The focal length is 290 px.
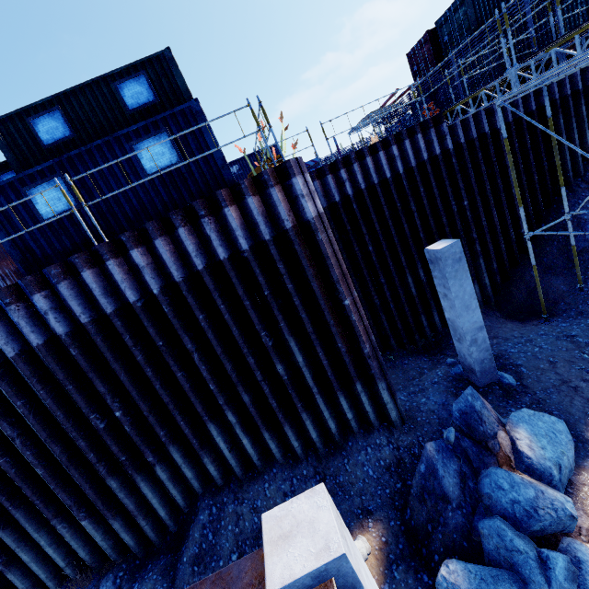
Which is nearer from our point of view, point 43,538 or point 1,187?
point 43,538

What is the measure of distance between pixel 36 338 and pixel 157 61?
9061 millimetres

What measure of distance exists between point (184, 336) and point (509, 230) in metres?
12.4

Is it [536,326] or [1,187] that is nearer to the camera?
[1,187]

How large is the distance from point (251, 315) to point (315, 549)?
459 centimetres

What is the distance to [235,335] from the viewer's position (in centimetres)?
641

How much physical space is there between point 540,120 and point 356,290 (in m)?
9.31

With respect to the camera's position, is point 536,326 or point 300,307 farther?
point 536,326

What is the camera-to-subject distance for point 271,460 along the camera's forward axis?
7234mm

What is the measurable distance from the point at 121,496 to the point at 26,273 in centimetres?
608

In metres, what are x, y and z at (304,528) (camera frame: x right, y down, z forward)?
(0.08, 1.85, 2.32)

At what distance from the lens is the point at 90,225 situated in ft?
25.4

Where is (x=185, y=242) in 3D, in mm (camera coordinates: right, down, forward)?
(-2173, -1036, 5867)

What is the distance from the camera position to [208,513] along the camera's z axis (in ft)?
22.2

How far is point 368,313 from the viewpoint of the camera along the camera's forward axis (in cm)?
1120

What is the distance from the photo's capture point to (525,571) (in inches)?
164

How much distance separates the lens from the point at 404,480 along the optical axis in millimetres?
6676

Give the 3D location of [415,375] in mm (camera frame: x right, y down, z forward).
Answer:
(4196, 2792, 10211)

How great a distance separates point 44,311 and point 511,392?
438 inches

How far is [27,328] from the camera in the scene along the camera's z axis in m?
5.70

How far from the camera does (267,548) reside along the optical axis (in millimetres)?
2299

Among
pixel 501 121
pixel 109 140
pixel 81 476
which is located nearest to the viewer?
pixel 81 476

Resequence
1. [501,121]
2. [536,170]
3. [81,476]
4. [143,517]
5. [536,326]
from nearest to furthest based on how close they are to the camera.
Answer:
[81,476], [143,517], [501,121], [536,326], [536,170]
